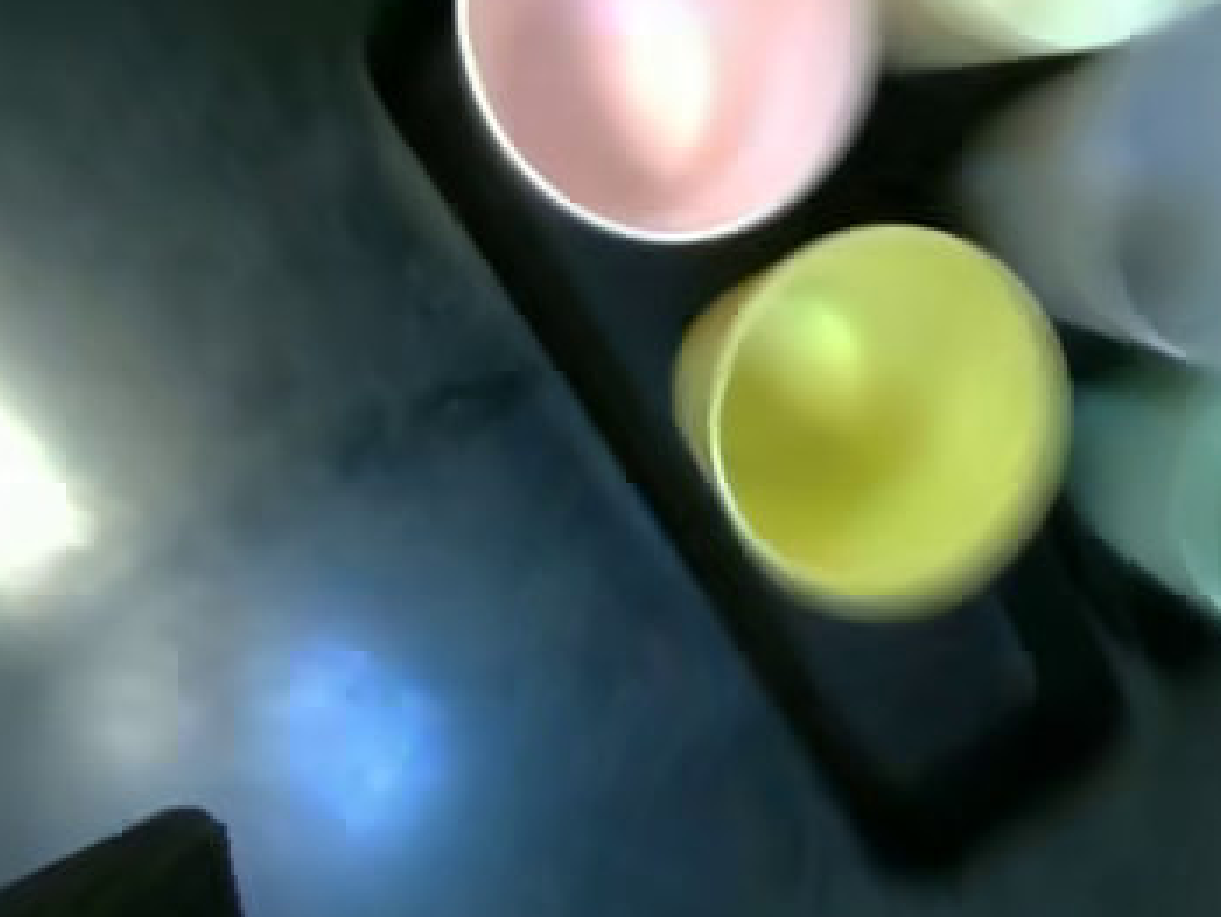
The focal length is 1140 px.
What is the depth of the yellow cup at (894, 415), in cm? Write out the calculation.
True size ≈ 8.1 cm
Edges: (729, 509), (1052, 327)
Apparent size = √((1052 − 729)² + (509 − 327)²) = 371 px
Distance from the camera = focal length × true size ÷ apparent size = 1140 × 8.1 ÷ 371 = 24.9 cm
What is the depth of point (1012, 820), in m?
0.361
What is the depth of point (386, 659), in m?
0.297
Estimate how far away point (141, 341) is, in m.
0.267
